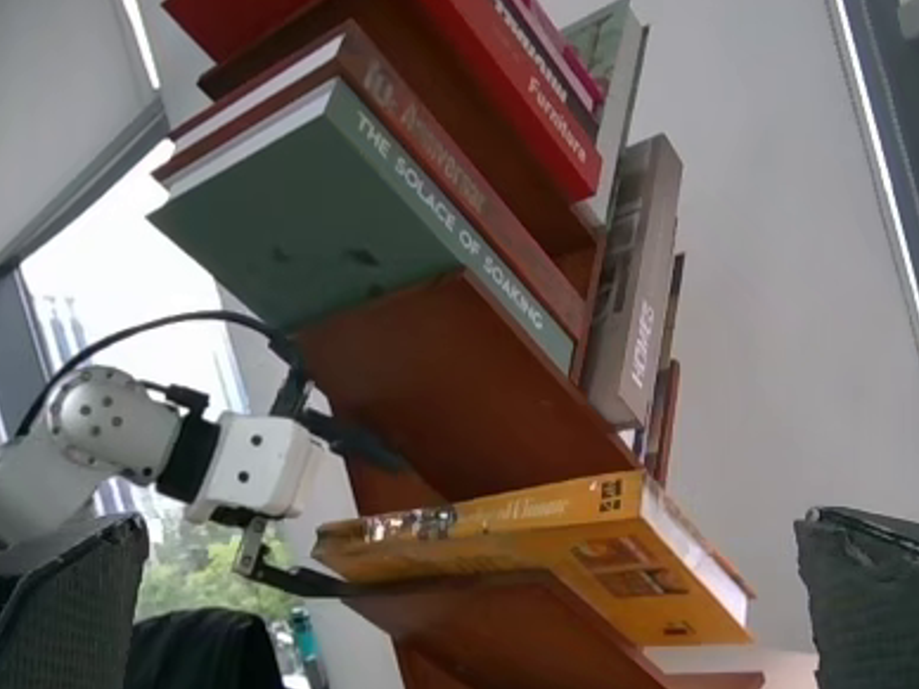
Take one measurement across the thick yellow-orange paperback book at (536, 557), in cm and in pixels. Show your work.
Real span ≈ 23.2 cm
Opposite edges: (318, 557), (721, 557)
Span in pixels = 721 − 318 = 403 px
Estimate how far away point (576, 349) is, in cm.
59.0
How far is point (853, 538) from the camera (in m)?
0.09
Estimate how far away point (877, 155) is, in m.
0.85
